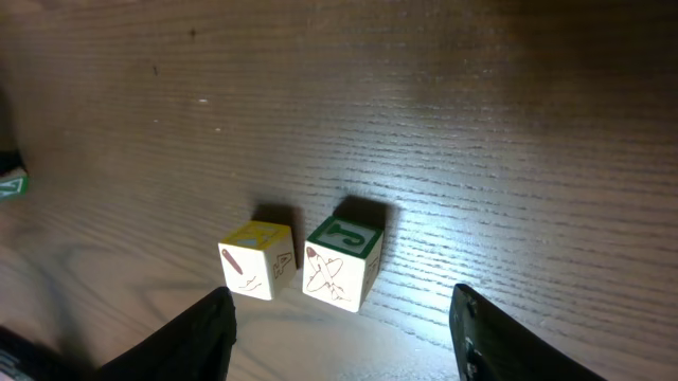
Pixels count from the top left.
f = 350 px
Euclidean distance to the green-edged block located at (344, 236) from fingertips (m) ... 0.068
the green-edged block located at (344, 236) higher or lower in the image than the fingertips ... higher
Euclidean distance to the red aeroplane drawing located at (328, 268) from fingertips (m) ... 0.060
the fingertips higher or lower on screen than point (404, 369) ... higher
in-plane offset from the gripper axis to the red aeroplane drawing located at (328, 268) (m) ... 0.003 left, 0.026 down
